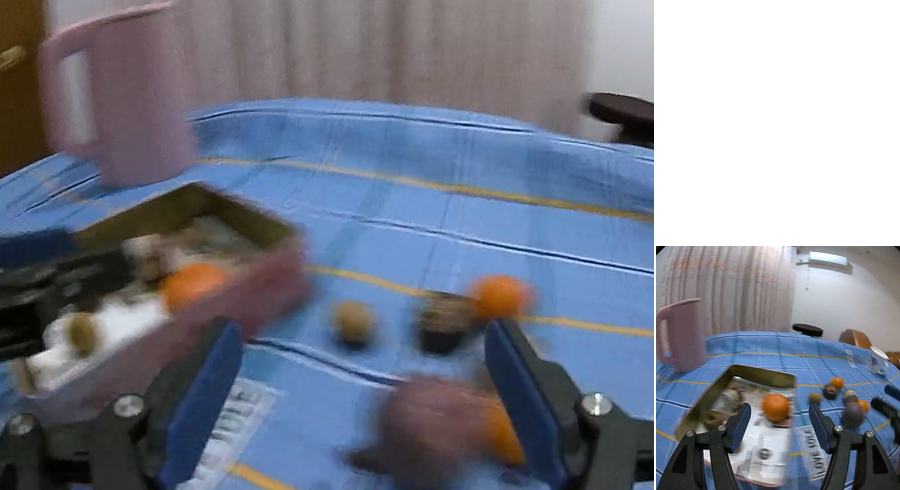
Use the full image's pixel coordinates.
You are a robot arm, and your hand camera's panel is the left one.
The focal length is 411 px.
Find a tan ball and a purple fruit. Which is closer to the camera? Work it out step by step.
Tan ball: at (353, 322), depth ~ 22.4 cm
Purple fruit: at (433, 429), depth ~ 13.5 cm
Depths: 13.5 < 22.4
Closer to the camera: purple fruit
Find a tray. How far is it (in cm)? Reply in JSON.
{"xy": [239, 302], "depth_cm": 22.0}
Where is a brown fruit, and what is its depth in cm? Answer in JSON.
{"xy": [444, 322], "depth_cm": 22.1}
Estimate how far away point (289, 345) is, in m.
0.230
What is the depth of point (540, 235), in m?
0.327
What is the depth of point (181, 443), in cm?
6.7
